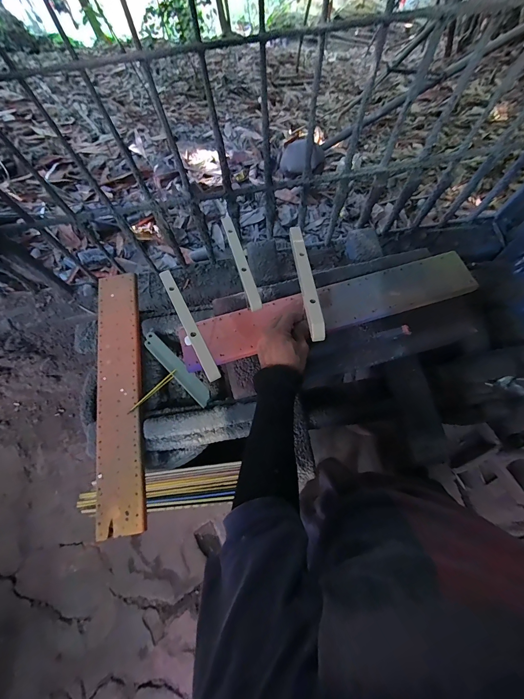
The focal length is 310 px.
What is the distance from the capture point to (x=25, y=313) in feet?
3.775

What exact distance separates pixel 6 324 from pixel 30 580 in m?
1.070

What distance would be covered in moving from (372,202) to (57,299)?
115.2 centimetres

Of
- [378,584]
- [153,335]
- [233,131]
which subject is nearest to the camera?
[378,584]

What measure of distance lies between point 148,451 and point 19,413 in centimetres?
131.4

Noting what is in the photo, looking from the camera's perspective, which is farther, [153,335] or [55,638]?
[55,638]

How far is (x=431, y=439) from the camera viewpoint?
1.786ft

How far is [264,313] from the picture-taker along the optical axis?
1.844 ft

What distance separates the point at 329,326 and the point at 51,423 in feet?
5.099

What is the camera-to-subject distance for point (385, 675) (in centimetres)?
16.5

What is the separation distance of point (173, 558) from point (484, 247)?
1709mm

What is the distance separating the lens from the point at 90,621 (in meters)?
1.237

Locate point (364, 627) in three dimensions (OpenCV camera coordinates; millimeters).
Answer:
(63, 171, 194)

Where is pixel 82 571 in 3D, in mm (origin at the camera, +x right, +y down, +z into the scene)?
(-747, 924, 1309)

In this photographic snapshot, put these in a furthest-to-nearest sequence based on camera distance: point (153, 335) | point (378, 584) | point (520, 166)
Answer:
point (520, 166) → point (153, 335) → point (378, 584)

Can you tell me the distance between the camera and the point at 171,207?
178.1 cm

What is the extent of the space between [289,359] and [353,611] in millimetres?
302

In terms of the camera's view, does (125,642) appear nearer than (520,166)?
No

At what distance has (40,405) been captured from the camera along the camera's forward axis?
5.060 ft

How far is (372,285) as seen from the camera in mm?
578

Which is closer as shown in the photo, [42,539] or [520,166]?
[520,166]

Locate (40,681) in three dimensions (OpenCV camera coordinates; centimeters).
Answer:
(-84.6, 126.5, 120.0)

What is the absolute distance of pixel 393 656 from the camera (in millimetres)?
171
